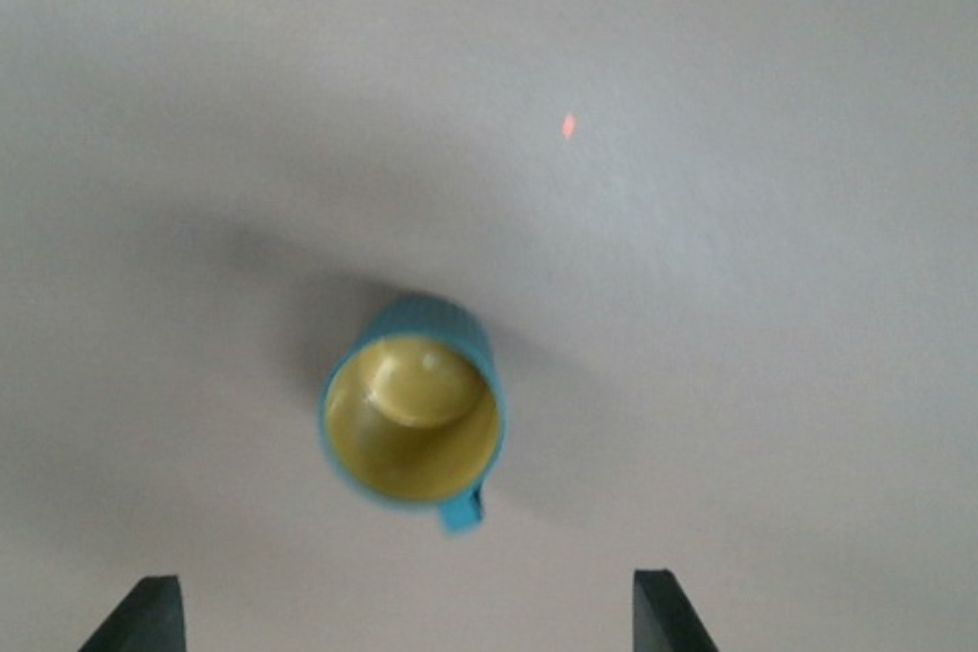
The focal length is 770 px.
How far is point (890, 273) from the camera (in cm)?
39.9
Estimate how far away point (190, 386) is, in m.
0.418
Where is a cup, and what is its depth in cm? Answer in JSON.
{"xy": [411, 417], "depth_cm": 41.7}
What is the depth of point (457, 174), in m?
0.393
